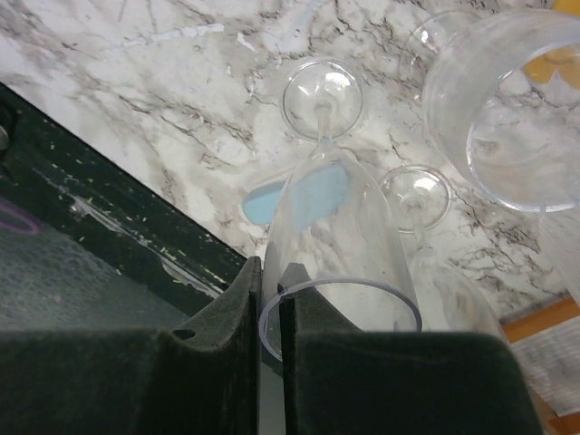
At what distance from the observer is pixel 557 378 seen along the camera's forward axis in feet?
1.311

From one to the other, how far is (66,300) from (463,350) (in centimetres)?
55.1

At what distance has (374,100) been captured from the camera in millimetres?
285

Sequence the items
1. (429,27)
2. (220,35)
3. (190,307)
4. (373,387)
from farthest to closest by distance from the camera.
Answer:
(190,307) → (220,35) → (429,27) → (373,387)

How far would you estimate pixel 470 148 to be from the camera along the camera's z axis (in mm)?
121

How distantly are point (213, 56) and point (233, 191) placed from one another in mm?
122

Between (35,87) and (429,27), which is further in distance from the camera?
(35,87)

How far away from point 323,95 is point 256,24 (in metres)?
0.074

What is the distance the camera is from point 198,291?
42.3cm

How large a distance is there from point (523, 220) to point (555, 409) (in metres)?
0.273

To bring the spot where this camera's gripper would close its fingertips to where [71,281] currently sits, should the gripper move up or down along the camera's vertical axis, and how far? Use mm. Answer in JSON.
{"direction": "down", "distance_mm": 61}

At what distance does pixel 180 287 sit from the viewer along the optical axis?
42.5 centimetres

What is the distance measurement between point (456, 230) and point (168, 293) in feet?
1.083

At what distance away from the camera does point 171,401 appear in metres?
0.033

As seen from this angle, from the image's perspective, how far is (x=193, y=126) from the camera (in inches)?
12.67

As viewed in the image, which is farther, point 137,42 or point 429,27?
point 137,42

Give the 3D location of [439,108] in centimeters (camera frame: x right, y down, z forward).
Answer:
(6.1, -4.6, 14.6)

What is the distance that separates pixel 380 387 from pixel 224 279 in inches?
15.47

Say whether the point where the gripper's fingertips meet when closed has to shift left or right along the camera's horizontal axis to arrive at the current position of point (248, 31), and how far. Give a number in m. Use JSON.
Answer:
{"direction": "left", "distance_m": 0.026}

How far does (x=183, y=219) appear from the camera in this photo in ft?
1.238

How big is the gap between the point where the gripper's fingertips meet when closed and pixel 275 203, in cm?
15.2

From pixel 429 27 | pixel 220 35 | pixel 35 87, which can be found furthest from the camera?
pixel 35 87

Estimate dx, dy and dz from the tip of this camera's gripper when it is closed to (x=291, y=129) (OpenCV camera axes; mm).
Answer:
(7, -96, 159)

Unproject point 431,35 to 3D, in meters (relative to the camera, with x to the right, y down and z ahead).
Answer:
(0.102, -0.133, 0.256)

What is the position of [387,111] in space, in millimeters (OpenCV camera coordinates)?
(77, -87, 288)

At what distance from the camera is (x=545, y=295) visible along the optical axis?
351 millimetres

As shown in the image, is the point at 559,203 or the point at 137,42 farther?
the point at 137,42
